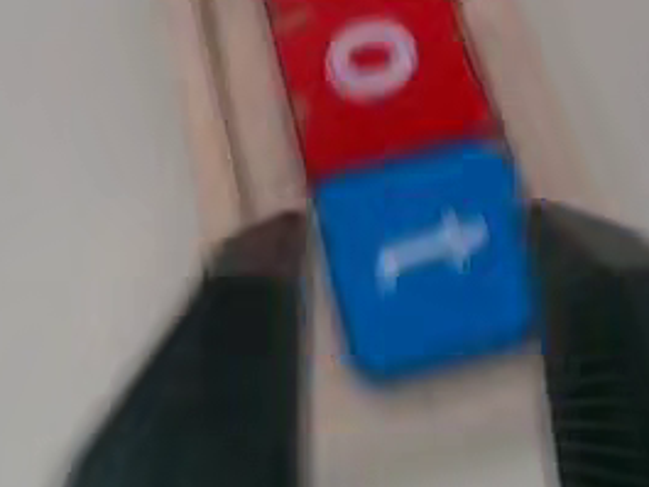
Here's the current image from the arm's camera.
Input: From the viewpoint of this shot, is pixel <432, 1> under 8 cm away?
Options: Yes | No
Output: No
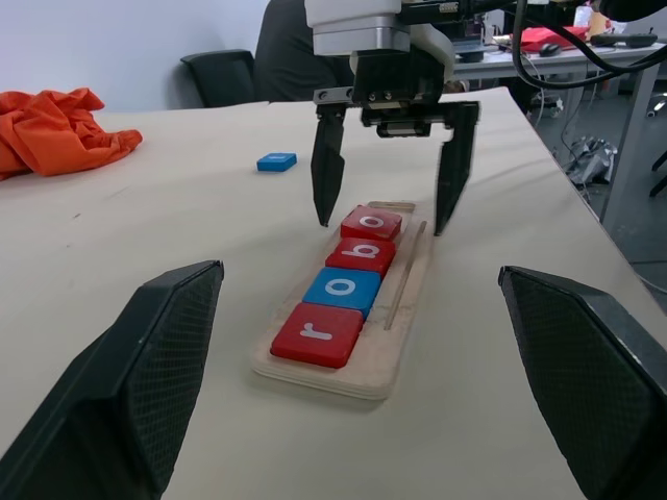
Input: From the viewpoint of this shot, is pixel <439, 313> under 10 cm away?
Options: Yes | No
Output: No
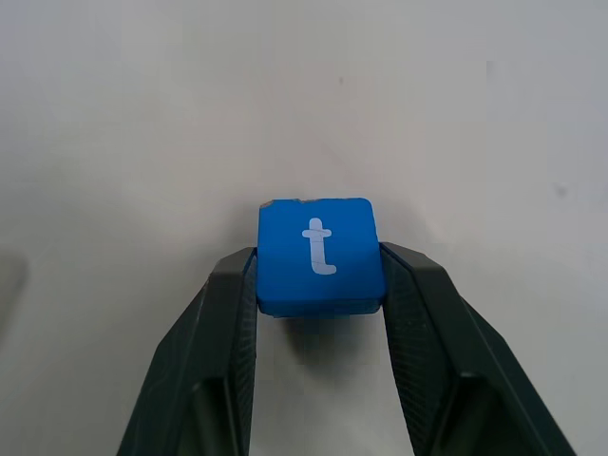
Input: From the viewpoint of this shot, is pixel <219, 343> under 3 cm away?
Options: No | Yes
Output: No
